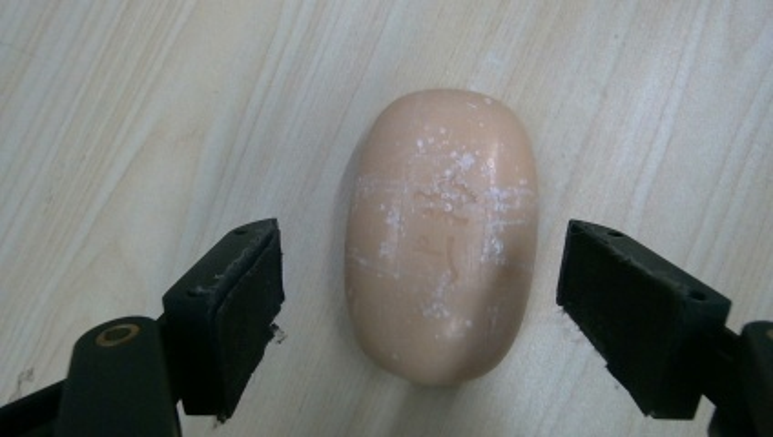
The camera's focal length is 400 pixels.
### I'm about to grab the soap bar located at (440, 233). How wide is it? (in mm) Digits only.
58

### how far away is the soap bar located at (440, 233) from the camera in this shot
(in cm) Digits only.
11.4

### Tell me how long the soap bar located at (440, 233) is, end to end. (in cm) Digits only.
9.0

